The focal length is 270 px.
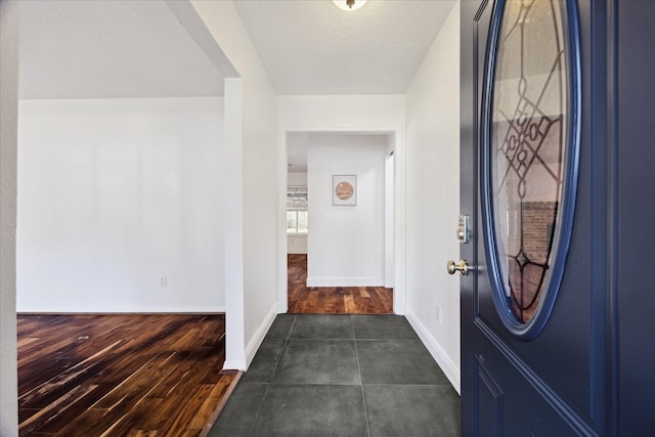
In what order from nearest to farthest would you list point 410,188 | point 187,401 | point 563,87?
point 563,87 → point 187,401 → point 410,188

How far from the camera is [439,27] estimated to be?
1906 mm

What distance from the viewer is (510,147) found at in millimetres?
732

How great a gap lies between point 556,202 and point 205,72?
2.79 metres

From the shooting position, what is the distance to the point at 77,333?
8.18ft

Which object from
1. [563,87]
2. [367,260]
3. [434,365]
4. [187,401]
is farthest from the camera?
[367,260]

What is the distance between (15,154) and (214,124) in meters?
2.67

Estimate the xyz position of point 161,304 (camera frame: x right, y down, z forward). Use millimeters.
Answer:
(-1847, 955, 2957)

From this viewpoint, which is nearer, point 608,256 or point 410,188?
point 608,256

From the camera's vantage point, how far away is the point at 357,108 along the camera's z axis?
2961mm

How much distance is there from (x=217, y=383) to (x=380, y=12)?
268 centimetres

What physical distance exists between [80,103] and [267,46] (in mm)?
2363

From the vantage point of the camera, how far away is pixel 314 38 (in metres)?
2.02

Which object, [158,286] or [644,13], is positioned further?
[158,286]

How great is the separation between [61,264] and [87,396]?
204 centimetres

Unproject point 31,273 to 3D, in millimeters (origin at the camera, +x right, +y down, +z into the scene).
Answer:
(-3273, 610, 2941)

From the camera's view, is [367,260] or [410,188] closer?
[410,188]

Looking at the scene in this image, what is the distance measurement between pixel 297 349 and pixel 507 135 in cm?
208

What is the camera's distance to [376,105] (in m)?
2.96

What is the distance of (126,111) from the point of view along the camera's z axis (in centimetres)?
292

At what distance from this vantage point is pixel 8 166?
509mm

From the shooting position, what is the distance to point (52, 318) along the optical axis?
2820 millimetres

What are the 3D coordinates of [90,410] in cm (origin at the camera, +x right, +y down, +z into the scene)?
(-137, 111, 153)
